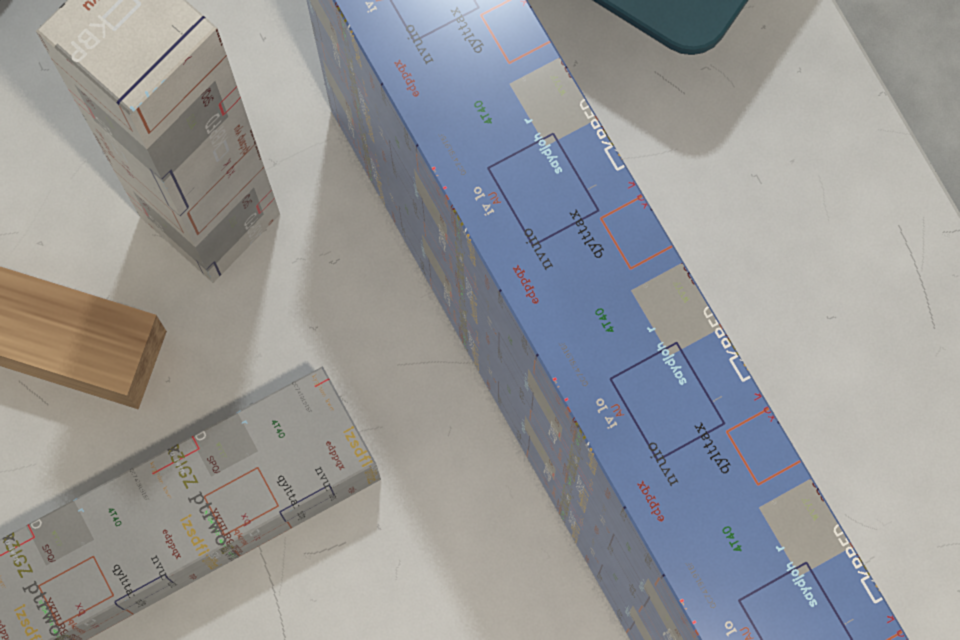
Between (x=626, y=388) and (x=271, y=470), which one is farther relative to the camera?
(x=271, y=470)

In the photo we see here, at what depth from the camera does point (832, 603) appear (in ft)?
2.192

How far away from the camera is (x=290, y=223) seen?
2.932 feet

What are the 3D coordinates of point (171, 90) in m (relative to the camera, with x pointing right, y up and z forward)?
(-0.100, 0.074, 0.698)

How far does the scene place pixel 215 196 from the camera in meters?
0.810

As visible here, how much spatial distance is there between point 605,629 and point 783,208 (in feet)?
0.623

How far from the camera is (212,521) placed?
32.52 inches

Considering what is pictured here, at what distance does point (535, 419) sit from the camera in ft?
2.548

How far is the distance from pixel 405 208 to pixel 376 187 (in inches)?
2.53

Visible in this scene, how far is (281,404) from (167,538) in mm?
67

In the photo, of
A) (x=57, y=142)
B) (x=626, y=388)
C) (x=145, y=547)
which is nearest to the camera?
(x=626, y=388)

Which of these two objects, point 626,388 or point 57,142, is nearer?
point 626,388

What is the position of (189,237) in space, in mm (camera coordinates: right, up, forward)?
(-111, 32, 823)

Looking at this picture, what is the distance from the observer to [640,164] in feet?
2.949

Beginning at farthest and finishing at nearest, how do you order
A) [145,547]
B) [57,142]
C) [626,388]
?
[57,142]
[145,547]
[626,388]

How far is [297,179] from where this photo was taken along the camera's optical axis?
89.8 cm

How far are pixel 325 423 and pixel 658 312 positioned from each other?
0.191 meters

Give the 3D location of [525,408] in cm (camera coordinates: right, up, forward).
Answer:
(1.7, -3.2, 78.8)

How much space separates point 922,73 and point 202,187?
115.5 centimetres

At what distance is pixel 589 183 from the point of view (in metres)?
0.701

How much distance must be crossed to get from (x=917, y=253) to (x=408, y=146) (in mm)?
265

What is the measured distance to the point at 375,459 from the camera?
870mm
